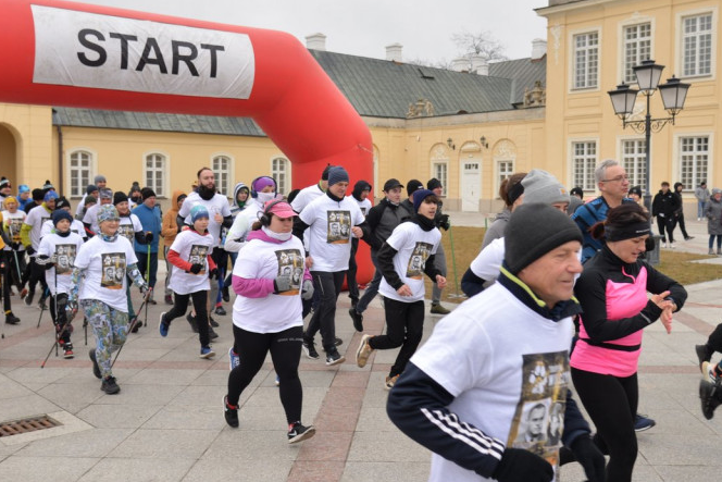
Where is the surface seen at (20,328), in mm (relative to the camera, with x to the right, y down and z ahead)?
(-4942, 1258, 11043)

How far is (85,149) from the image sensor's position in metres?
32.9

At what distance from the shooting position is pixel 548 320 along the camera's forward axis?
95.2 inches

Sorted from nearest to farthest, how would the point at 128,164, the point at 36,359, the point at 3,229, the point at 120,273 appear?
the point at 120,273
the point at 36,359
the point at 3,229
the point at 128,164

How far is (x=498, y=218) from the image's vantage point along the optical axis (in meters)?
5.85

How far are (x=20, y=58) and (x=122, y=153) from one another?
24.4m

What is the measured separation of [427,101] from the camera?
4255 cm

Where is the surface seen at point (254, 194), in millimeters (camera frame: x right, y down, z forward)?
(-1538, -681, 10982)

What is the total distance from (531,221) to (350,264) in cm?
844

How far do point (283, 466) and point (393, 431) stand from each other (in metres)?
1.05

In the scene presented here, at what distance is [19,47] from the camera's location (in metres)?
10.3

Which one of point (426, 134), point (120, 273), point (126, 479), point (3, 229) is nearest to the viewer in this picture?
point (126, 479)

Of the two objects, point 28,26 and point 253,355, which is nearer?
point 253,355

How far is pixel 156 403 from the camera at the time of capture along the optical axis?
22.9ft

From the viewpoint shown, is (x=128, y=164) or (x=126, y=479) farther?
(x=128, y=164)

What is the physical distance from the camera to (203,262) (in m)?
9.00

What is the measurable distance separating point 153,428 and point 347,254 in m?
3.33

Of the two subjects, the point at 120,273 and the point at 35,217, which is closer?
the point at 120,273

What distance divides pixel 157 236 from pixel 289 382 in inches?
298

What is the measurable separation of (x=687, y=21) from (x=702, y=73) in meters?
2.26

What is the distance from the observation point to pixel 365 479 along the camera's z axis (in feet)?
16.5

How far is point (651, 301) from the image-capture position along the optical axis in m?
3.83

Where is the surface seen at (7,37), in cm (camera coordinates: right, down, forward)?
(-477, -274, 1019)
